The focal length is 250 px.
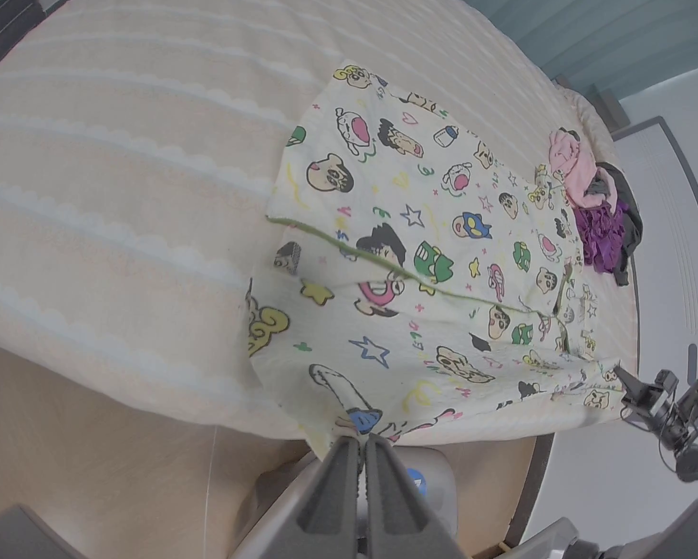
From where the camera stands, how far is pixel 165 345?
143 millimetres

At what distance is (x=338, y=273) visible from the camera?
194 millimetres

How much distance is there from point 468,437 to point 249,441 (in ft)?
1.603

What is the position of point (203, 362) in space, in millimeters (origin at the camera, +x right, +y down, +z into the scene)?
(-101, 55, 151)

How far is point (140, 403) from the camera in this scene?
0.469ft

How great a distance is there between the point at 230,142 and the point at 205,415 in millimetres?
224

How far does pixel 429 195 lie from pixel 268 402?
0.828 feet

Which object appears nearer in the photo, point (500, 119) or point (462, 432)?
point (462, 432)

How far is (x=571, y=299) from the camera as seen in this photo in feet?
1.167

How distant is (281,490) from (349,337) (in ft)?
1.298

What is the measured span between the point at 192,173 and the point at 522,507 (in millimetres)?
1612

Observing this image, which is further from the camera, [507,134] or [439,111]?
[507,134]

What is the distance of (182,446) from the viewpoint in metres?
0.422

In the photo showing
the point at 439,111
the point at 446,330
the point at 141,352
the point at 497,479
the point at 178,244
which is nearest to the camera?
the point at 141,352

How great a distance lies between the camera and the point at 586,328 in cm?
37.9

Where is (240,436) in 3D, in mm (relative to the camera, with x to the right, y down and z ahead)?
(-257, 356, 477)

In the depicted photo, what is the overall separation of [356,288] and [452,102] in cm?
35.6

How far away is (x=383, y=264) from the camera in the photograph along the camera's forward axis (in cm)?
20.6

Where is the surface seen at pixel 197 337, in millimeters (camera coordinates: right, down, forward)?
(-105, 38, 153)

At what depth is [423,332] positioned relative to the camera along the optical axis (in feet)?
0.661

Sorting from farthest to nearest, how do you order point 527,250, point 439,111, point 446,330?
point 527,250
point 439,111
point 446,330

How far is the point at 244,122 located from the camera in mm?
201

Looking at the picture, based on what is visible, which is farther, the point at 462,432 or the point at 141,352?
the point at 462,432
